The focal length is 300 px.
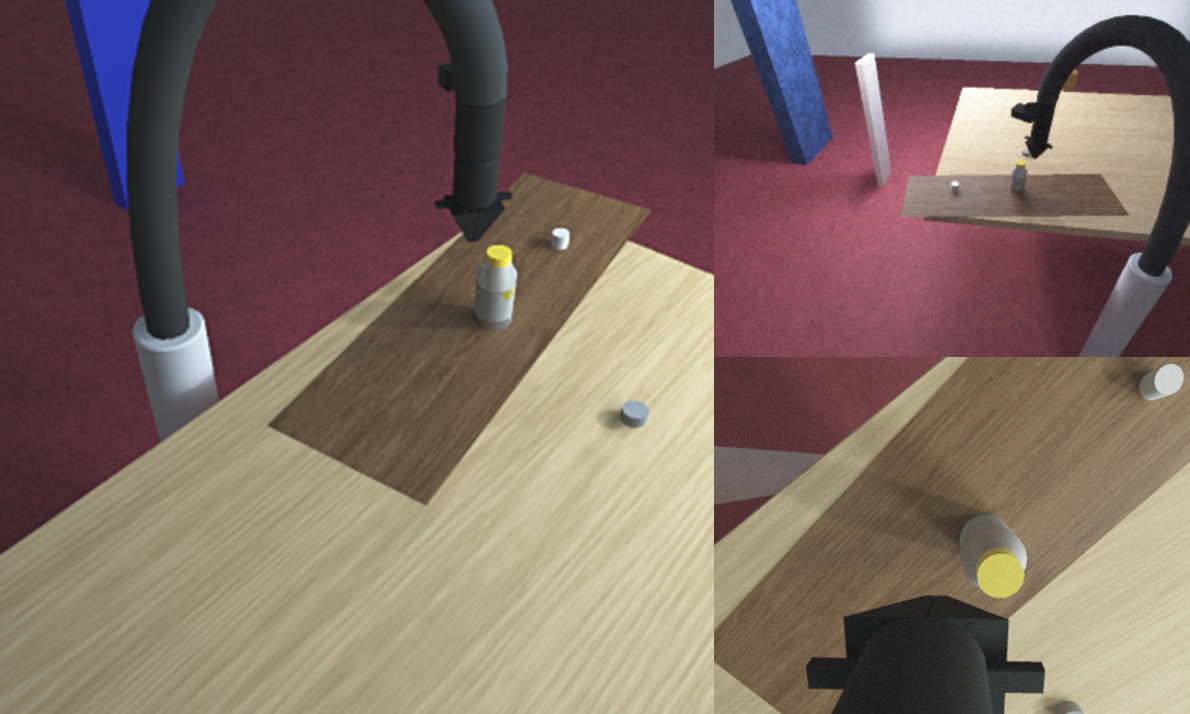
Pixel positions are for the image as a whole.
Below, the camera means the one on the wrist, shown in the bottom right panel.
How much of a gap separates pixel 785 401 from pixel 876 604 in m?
0.982

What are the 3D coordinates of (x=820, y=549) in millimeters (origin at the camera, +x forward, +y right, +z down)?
(297, -131, 14)

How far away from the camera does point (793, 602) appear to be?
31.1 centimetres

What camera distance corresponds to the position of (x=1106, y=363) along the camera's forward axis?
256mm

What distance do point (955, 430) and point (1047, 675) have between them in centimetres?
27.8

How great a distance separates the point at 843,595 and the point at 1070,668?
258mm

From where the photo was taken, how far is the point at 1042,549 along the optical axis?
29.6 centimetres

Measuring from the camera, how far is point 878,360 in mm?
956

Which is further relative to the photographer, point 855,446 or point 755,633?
point 755,633

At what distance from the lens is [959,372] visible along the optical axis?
0.258m

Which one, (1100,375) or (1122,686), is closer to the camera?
(1100,375)

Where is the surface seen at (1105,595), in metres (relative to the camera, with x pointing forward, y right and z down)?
(0.308, 0.159, 0.063)

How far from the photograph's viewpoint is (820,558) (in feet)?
0.982

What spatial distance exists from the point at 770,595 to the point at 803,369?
94.4 centimetres

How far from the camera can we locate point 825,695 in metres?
0.337

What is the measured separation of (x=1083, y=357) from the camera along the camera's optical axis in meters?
0.255
